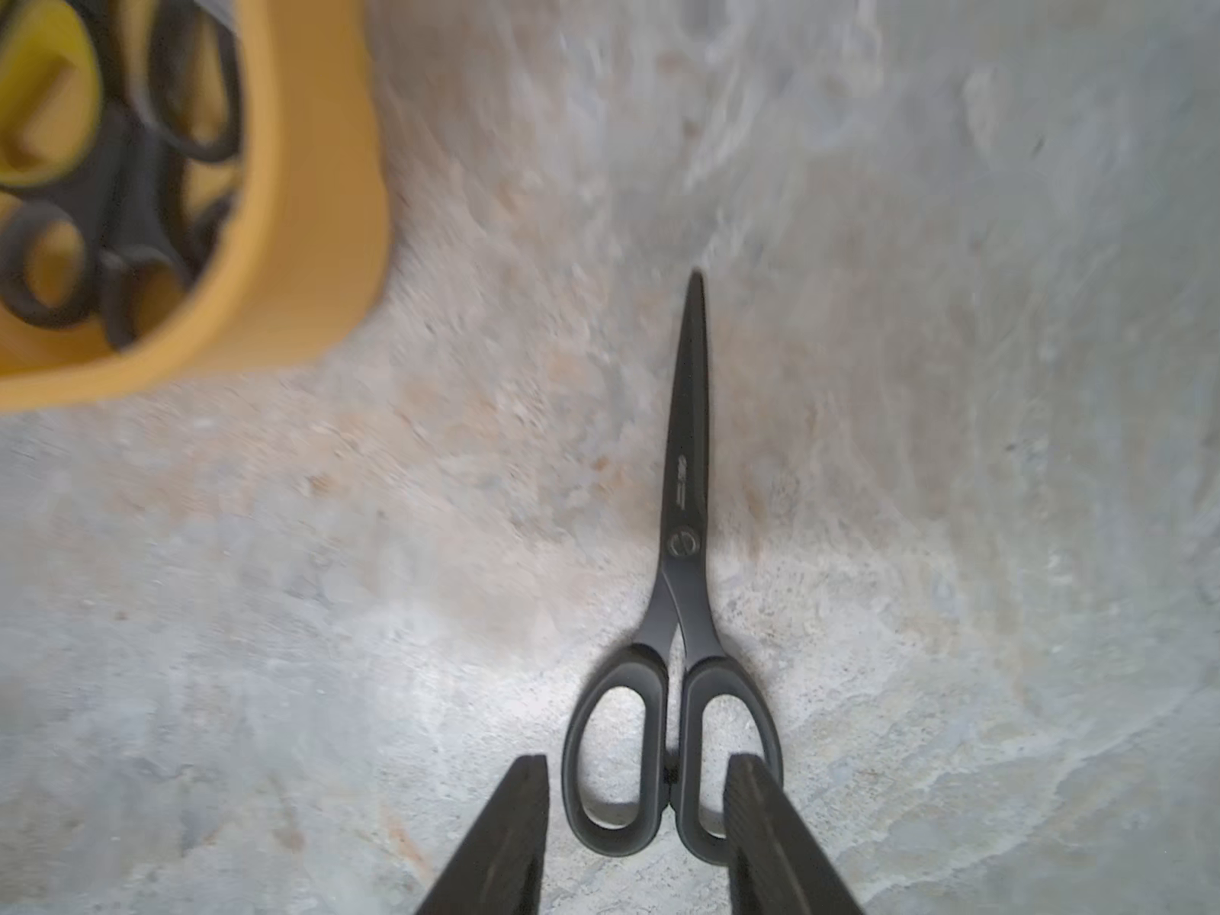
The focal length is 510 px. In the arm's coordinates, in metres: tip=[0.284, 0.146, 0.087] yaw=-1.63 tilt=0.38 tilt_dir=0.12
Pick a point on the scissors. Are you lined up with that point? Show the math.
Scissors: at (634, 669)
Going straight down, the gripper lands at: (654, 627)
Error right in the image ≈ -0.005 m
Error up in the image ≈ -0.011 m
Image right, in the arm's axes = (cos(yaw), sin(yaw)) = (cos(-1.63), sin(-1.63)) = (-0.059, -0.998)
Image up, in the arm's axes = (-sin(yaw), cos(yaw)) = (0.998, -0.059)
Move = error right * image right + error up * image up = -0.005 * (-0.059, -0.998) + (-0.011) * (0.998, -0.059) = (-0.011, 0.006) m
Goal = tip + move = (0.284, 0.146) + (-0.011, 0.006) = (0.273, 0.152) m
Distance to move = sqrt((-0.011)^2 + 0.006^2) = 0.013 m
Lined up (within 0.02 m)? 0.013 < 0.02, so yes
